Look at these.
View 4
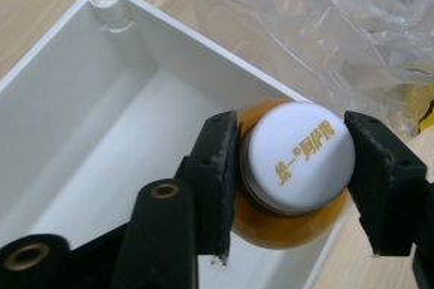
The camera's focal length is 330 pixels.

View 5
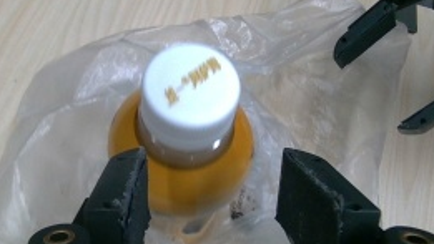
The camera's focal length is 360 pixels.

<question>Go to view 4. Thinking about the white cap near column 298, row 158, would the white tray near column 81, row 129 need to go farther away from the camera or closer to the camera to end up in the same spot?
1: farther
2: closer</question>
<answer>2</answer>
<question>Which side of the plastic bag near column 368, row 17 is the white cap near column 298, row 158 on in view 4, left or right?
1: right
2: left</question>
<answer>2</answer>
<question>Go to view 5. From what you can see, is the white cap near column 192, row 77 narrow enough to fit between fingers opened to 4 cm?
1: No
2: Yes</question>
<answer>2</answer>
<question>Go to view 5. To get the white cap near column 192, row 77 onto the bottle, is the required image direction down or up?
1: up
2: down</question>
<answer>2</answer>
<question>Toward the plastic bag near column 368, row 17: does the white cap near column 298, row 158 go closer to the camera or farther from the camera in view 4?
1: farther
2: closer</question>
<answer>1</answer>
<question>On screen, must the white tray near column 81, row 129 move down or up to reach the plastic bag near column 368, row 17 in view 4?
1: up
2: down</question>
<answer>1</answer>
